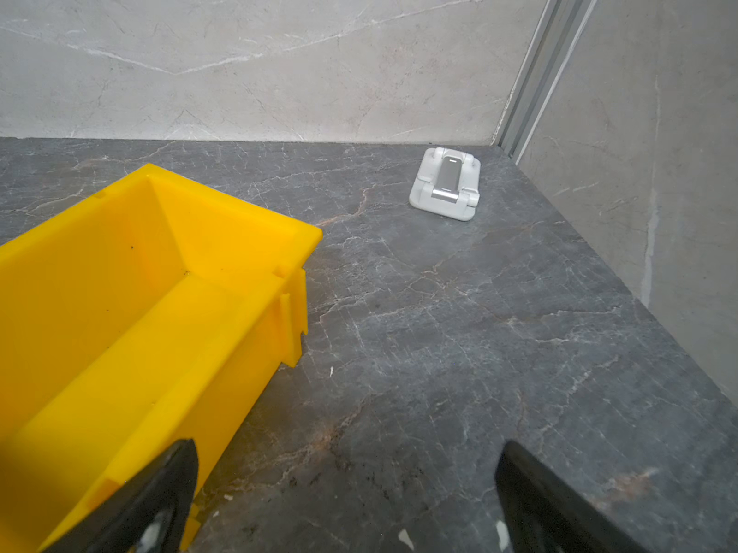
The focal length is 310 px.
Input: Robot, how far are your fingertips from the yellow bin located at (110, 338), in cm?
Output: 18.2 cm.
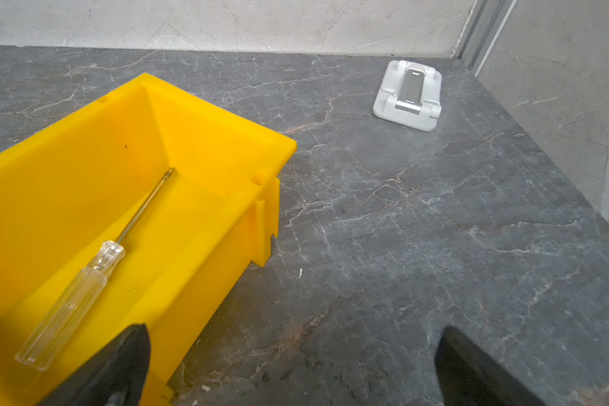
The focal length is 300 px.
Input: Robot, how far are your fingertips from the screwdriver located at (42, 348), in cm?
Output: 15.2 cm.
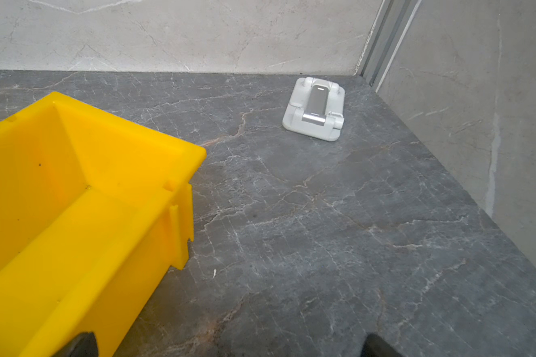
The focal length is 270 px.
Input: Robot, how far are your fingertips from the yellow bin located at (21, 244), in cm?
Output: 18.2 cm.
